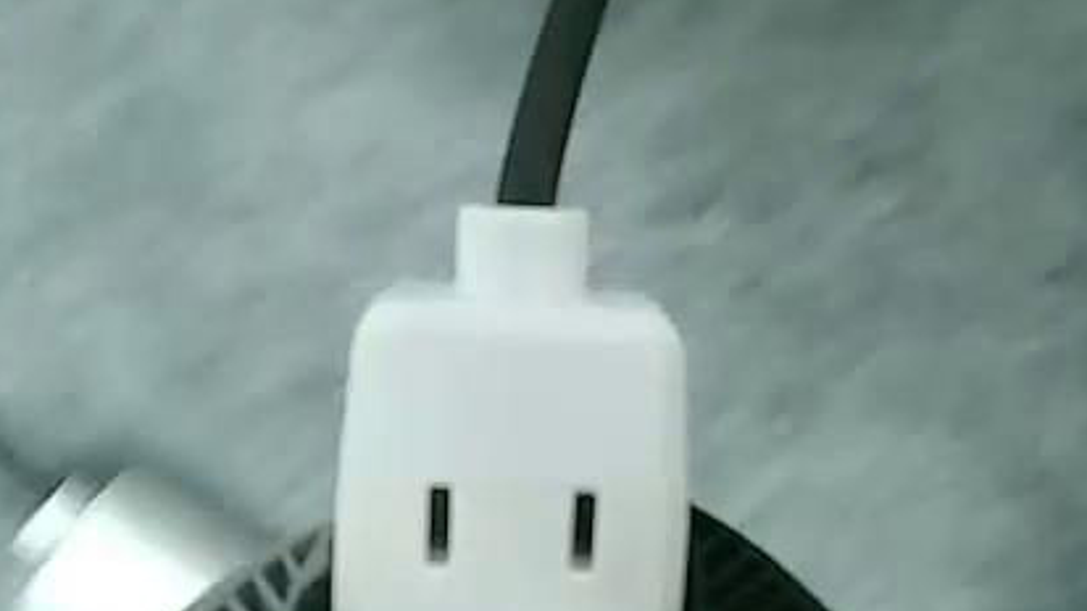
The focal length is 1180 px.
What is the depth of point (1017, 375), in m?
0.219
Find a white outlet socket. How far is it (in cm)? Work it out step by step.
Location: (506, 391)
Edges: (336, 527), (686, 539)
Size in the image = √((686 - 336)² + (539 - 527)²) = 350 px
Physical size ≈ 3.2 cm
Depth = focal length × physical size / size in the image = 1180 × 3.2 / 350 = 10.8 cm
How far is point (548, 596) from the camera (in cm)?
10.8
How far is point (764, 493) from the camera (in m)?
0.232
